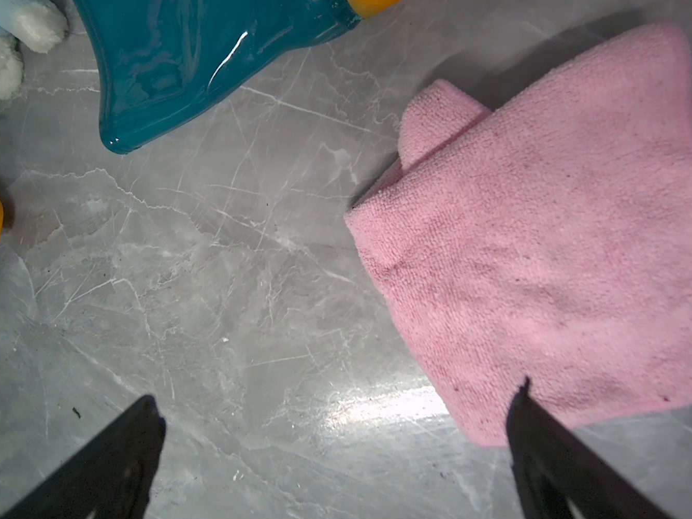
For a straight-on approach to the pink cloth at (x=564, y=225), what lateral and vertical repositioning does the gripper need first? Give it in mm. Digits only. Positive means right and up.
[120, 9]

Teleop check — nudging the hand 150 millimetres forward, would it still be short of the pink cloth? Return a boolean.
false

